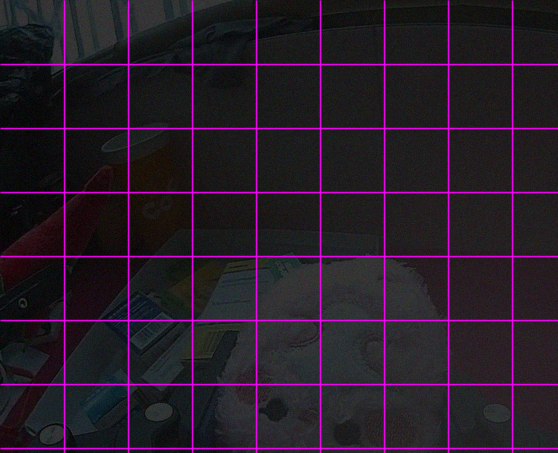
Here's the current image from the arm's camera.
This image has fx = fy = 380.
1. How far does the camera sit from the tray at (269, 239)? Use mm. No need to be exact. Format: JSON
{"answer_mm": 427}
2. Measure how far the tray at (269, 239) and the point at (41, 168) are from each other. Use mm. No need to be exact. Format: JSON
{"answer_mm": 476}
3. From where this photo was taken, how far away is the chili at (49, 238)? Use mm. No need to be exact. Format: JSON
{"answer_mm": 187}
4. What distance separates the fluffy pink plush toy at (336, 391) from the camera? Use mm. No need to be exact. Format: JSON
{"answer_mm": 75}
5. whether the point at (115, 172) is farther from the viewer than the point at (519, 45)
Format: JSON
{"answer": true}
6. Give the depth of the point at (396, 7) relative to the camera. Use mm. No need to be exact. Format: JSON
{"answer_mm": 331}
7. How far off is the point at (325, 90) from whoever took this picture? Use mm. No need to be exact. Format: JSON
{"answer_mm": 372}
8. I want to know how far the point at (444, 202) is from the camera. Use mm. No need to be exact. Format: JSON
{"answer_mm": 382}
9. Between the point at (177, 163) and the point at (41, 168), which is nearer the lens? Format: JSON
{"answer": "point at (177, 163)"}
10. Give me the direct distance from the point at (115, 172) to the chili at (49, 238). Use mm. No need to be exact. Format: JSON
{"answer_mm": 240}
